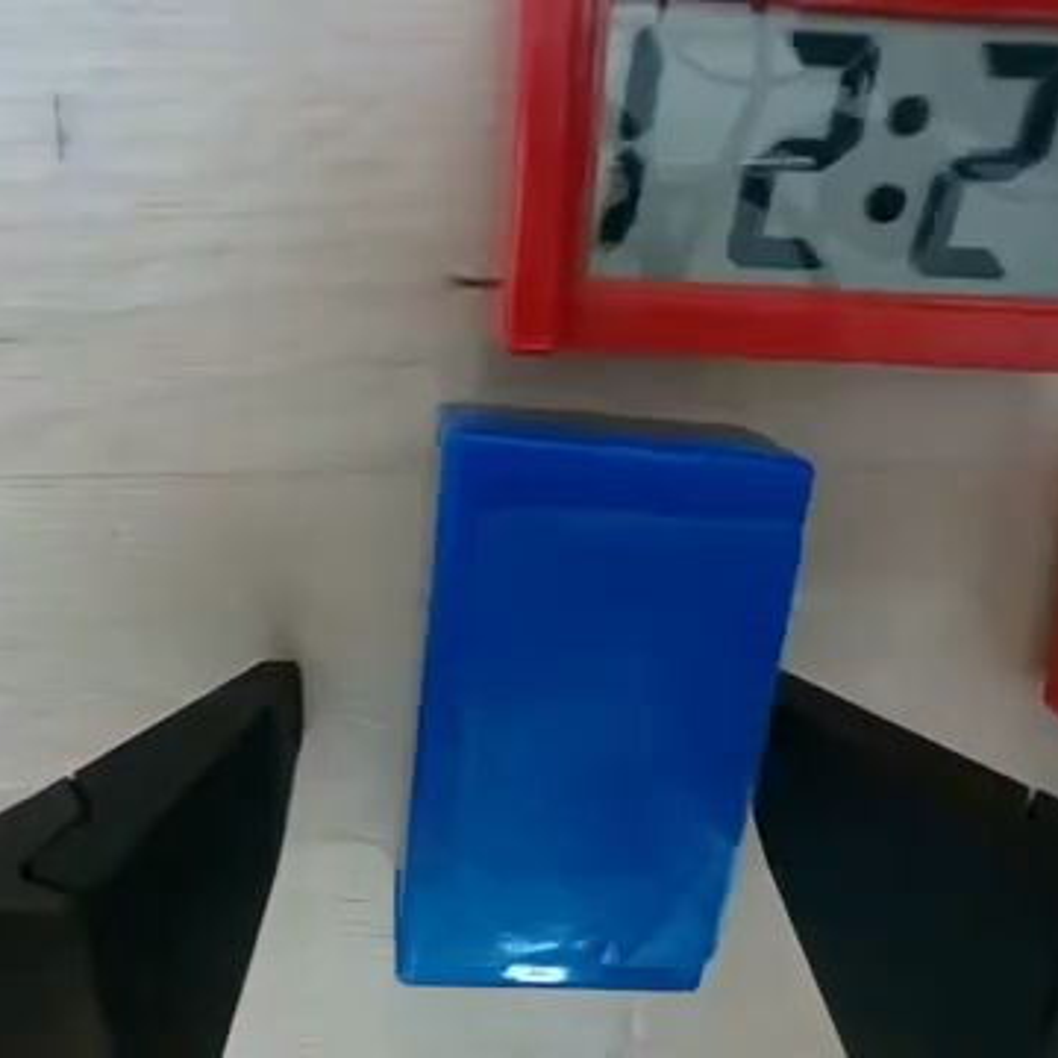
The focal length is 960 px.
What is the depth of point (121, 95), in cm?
8.7
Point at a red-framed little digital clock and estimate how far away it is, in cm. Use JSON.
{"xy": [891, 180], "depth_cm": 8.2}
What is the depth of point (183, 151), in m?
0.089
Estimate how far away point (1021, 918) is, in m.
0.062
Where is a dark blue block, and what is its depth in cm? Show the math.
Location: (615, 524)
Endpoints: (426, 693), (765, 725)
Apparent span = √((765 − 426)² + (725 − 693)²) = 341 px
True span ≈ 3.1 cm
Depth = focal length × true span ÷ apparent span = 960 × 3.1 ÷ 341 = 8.7 cm
